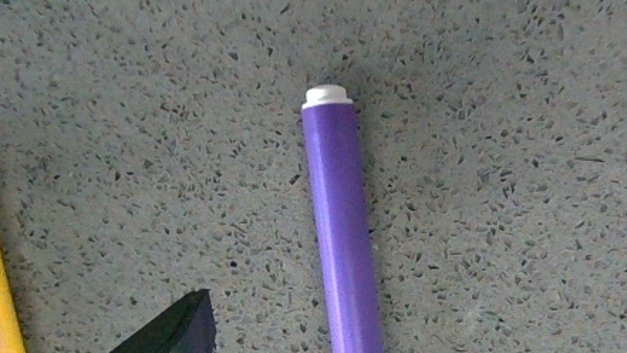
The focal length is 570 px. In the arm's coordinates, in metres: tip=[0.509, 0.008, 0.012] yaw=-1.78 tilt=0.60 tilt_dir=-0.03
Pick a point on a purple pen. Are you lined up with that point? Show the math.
Purple pen: pixel (346, 293)
Spot straight below the gripper: (436, 281)
Gap right in the image ≈ -0.026 m
Gap up in the image ≈ -0.003 m
Image right, in the arm's axes = (cos(yaw), sin(yaw)) = (cos(-1.78), sin(-1.78)) = (-0.208, -0.978)
Image up, in the arm's axes = (-sin(yaw), cos(yaw)) = (0.978, -0.208)
Move = gap right * image right + gap up * image up = -0.026 * (-0.208, -0.978) + (-0.003) * (0.978, -0.208) = (0.002, 0.026) m
Goal = tip + move = (0.509, 0.008) + (0.002, 0.026) = (0.511, 0.034) m
Length of the move = sqrt(0.002^2 + 0.026^2) = 0.026 m
Lined up (within 0.02 m)? 0.026 >= 0.02, so no
